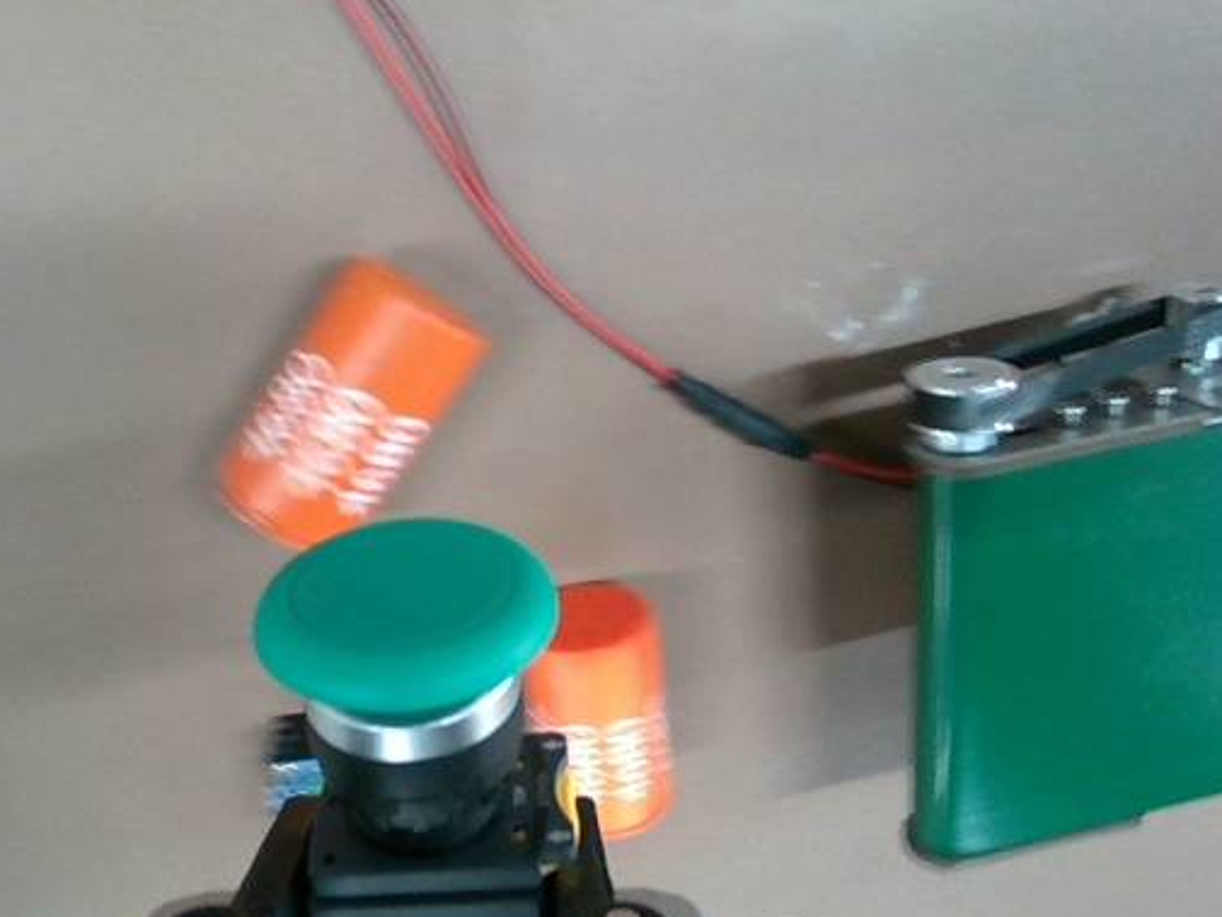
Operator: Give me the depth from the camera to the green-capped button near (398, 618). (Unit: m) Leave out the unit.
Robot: 0.119
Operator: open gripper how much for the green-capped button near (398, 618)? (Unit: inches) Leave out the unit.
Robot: 1.5
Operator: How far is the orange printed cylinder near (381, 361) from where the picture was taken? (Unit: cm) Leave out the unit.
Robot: 25.6
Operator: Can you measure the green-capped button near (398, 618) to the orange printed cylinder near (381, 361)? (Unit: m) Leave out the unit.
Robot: 0.148
